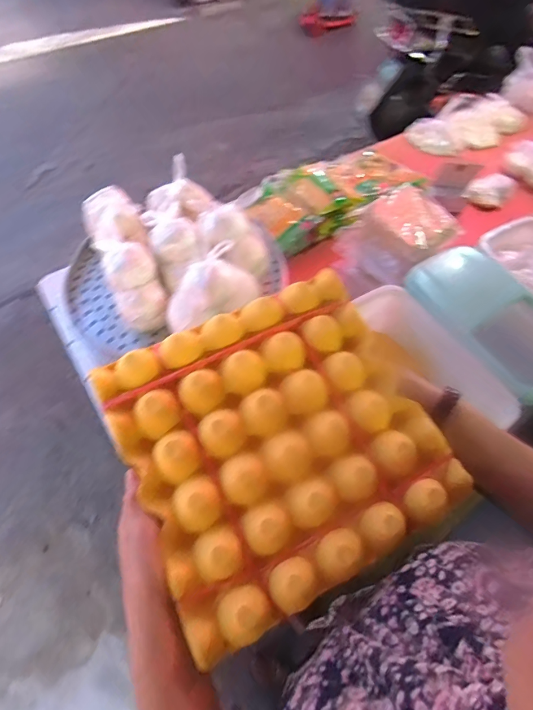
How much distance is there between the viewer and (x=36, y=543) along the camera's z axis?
140.5cm

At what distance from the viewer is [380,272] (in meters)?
0.946

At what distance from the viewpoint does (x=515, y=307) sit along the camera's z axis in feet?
2.592

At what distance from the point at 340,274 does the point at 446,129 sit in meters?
1.000

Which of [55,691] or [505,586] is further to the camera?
[55,691]

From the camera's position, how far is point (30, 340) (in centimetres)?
187.3

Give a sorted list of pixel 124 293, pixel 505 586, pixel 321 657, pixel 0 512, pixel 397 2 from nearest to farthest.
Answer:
pixel 505 586 < pixel 321 657 < pixel 124 293 < pixel 0 512 < pixel 397 2

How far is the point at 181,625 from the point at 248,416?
7.27 inches

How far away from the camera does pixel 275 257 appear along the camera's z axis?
3.287ft

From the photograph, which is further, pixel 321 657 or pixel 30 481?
pixel 30 481

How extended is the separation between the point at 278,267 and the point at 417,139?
3.374 feet

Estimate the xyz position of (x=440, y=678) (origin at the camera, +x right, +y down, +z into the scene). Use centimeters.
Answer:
(9.8, 18.4, 22.1)

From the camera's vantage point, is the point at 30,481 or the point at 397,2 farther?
the point at 397,2

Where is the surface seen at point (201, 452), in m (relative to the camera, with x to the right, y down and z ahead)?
(-0.064, 0.097, 0.386)

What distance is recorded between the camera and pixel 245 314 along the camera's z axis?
440mm

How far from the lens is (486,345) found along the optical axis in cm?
74.1

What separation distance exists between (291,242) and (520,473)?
858 millimetres

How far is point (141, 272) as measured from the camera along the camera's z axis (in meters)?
0.847

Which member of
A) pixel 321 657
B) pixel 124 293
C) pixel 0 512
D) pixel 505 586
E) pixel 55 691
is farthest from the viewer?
pixel 0 512

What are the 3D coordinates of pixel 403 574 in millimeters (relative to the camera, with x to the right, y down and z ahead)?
(120, 193, 342)

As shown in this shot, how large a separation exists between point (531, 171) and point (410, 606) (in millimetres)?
1626

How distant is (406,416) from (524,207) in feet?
4.249

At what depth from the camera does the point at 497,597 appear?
10.34 inches
